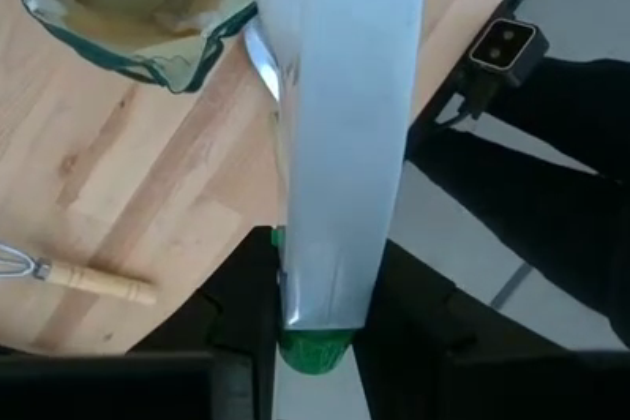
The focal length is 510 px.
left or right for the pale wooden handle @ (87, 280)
Left.

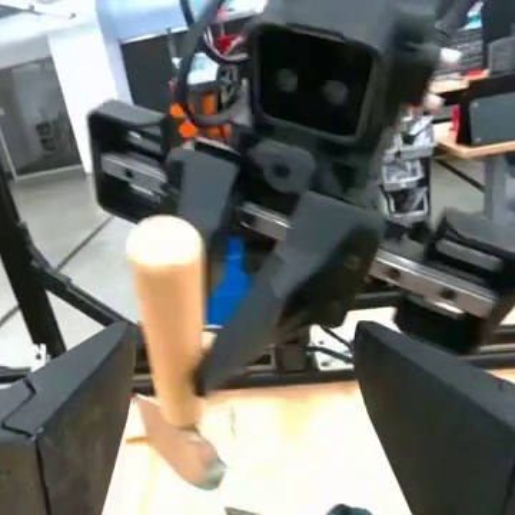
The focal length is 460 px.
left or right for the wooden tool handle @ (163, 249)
Left.

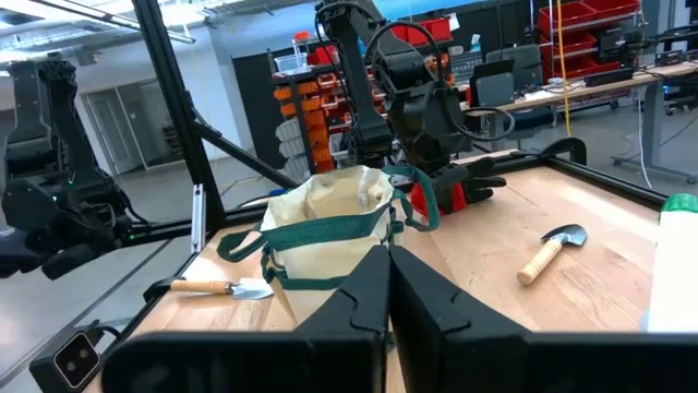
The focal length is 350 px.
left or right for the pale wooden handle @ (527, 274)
Right.

